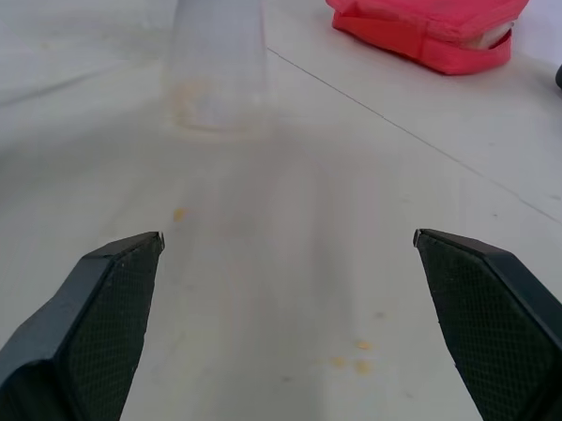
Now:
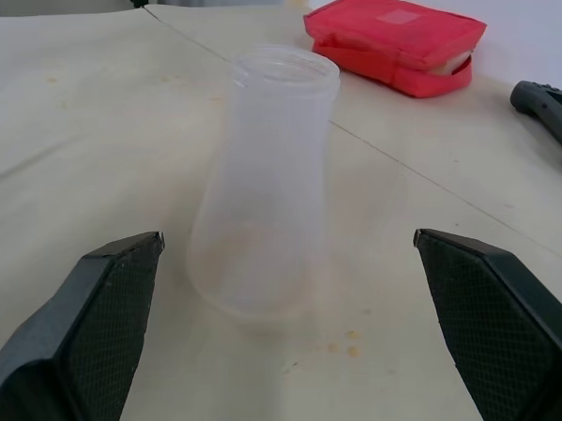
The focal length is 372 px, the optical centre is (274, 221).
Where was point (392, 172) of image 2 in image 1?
[415, 154]
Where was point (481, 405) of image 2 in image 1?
on the gripper
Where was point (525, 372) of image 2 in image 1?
on the gripper
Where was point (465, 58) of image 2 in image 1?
[505, 32]
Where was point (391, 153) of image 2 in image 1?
[415, 132]
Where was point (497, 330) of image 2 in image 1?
on the gripper
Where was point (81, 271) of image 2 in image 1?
on the gripper
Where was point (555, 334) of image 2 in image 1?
on the gripper
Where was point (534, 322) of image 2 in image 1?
on the gripper
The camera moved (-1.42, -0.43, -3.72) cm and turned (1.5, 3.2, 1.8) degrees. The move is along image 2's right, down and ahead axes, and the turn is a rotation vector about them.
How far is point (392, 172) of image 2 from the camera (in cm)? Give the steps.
Same point in image 1: (415, 154)
Lens distortion: small
Corrected for the turn = (415, 154) rotated by (-1.5, -3.2, -1.8) degrees = (389, 161)
Shift in y = 161 - 172 = -11 px
Pixels from centre = 161 - 221 = -60 px
Depth = (focal length * move down - pixels from centre * move ahead) / shift = (372 * (-0.43) - (-60) * (-3.72)) / (-11) = (-159.96 - 223.2) / (-11) = -383.16 / (-11) = 34.8 cm
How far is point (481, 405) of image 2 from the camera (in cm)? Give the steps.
Same point in image 1: it moves with the camera, so can't triangulate
Depth by eye: about 7.2 cm
